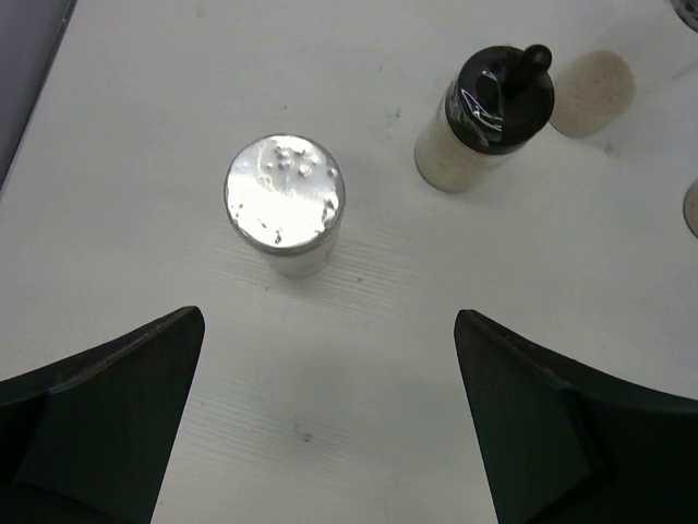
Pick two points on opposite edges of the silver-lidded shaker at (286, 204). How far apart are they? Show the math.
Physical size ~ 5.5 cm
Opposite edges: (250, 244), (331, 156)
Size in pixels = sqrt((331 - 250)**2 + (244 - 156)**2) = 120 px
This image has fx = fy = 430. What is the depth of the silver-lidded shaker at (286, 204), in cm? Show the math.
Distance from the camera = focal length * physical size / size in pixels = 430 * 5.5 / 120 = 19.7 cm
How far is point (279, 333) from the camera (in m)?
0.333
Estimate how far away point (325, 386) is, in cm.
33.0
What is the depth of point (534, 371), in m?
0.091
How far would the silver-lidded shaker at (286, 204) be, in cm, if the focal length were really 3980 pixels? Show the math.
Distance from the camera = focal length * physical size / size in pixels = 3980 * 5.5 / 120 = 182.4 cm
